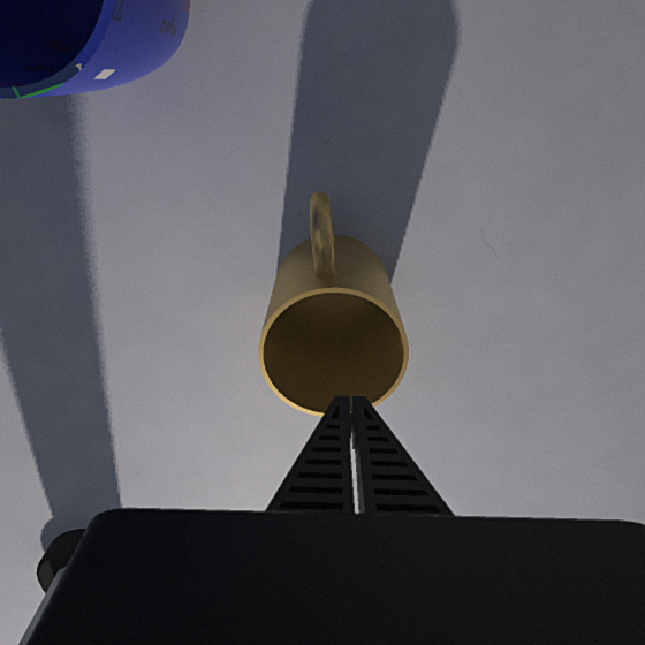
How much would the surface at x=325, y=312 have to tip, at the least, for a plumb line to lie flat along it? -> 90°.
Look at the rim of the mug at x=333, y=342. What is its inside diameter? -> 3 inches.
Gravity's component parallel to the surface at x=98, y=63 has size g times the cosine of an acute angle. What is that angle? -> 0°.
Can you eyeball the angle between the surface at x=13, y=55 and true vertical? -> 3°.
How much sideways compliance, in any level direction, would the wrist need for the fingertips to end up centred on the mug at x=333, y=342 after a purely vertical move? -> 1 inch.
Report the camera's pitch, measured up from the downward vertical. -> 27°.
